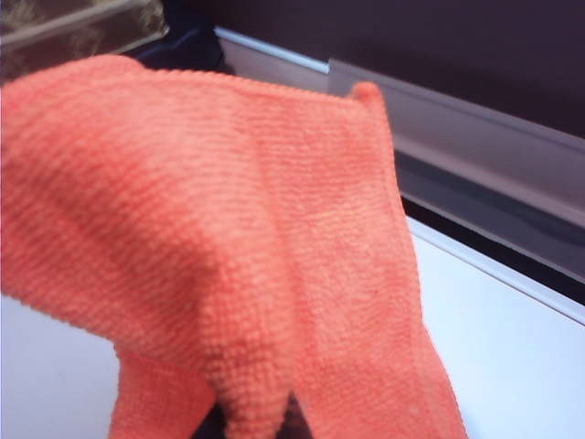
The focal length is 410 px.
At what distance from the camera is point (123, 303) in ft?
0.287

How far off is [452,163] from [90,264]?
38.0 cm

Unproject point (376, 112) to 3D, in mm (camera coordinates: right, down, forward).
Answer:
(25, -34, 135)

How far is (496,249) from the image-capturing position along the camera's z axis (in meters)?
0.335

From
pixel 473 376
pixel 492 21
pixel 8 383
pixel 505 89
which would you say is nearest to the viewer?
pixel 473 376

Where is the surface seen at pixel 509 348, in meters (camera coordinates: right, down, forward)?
(0.142, 0.088, 0.281)

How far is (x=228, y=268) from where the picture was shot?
82 millimetres

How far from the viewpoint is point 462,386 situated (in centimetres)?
26.9

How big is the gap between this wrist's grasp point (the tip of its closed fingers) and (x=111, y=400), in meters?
0.250

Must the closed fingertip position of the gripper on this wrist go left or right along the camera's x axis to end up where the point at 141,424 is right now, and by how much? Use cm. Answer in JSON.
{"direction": "left", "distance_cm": 2.7}

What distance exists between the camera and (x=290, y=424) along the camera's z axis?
78mm

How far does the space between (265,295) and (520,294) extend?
283mm

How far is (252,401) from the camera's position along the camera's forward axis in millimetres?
77

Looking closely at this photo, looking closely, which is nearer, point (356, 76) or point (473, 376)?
point (473, 376)

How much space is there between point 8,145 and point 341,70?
419 millimetres

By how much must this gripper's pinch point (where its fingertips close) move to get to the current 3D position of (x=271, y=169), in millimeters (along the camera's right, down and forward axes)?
(2, -50, 13)

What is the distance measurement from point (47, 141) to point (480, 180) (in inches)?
14.90

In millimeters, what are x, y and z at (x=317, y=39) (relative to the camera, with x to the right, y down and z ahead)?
(25, -221, 517)

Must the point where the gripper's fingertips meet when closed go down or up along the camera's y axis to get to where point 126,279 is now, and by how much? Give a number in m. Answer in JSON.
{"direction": "up", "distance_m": 0.025}

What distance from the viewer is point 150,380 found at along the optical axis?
9.4cm

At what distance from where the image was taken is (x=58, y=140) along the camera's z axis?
0.256ft

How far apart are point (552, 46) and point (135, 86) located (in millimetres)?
349

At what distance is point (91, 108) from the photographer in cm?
8.1

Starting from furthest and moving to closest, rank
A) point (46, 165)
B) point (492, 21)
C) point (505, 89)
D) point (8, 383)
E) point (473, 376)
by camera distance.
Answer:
point (505, 89) > point (492, 21) > point (8, 383) > point (473, 376) > point (46, 165)

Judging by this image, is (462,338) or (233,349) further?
(462,338)

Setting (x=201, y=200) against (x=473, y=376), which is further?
(x=473, y=376)

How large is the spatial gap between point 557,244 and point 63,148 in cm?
35.6
